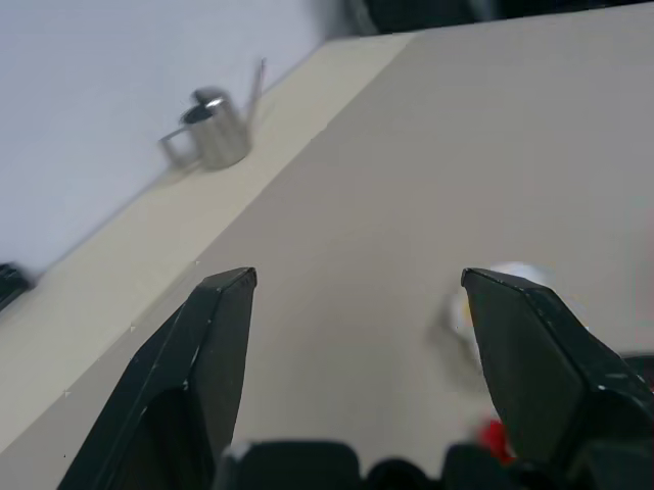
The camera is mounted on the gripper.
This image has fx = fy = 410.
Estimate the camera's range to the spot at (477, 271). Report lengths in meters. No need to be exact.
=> 0.10 m.
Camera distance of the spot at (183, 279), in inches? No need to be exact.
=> 16 in.
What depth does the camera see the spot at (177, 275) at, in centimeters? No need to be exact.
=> 41 cm.
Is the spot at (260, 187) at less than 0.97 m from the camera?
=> Yes.
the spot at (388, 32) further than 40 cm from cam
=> Yes.
